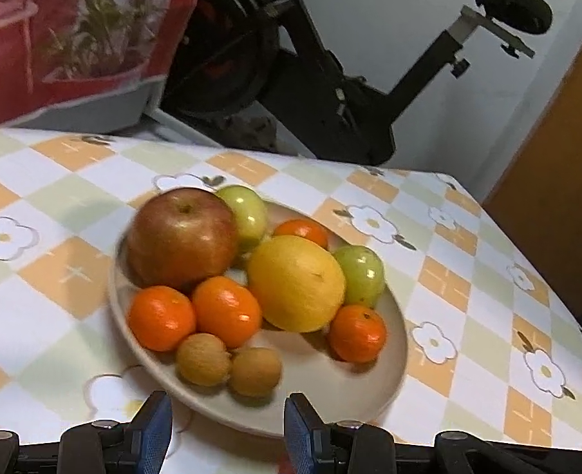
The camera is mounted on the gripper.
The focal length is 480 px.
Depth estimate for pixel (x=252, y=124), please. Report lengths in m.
It's 1.444 meters away.
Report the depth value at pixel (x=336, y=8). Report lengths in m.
That's 1.387 meters.
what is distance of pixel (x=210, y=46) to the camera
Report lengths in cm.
I'd say 128.6 centimeters.
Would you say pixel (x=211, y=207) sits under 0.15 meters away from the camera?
No
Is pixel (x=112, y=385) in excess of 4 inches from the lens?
Yes
